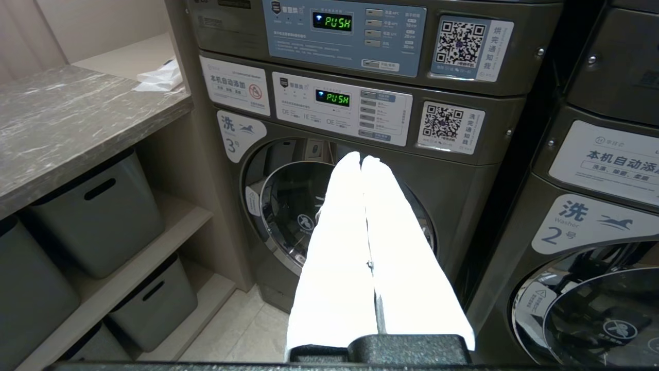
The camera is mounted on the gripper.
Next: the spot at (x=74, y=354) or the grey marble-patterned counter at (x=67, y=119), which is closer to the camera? The grey marble-patterned counter at (x=67, y=119), I think.
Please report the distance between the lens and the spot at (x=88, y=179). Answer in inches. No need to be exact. I'd estimate 31 in.
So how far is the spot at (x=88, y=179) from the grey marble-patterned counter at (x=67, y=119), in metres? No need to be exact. Around 0.14 m, point to point.
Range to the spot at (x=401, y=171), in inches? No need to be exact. It's about 27 in away.
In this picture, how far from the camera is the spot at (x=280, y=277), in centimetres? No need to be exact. The spot at (x=280, y=277) sits about 117 cm away.
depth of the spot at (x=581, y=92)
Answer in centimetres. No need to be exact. Approximately 48 cm.
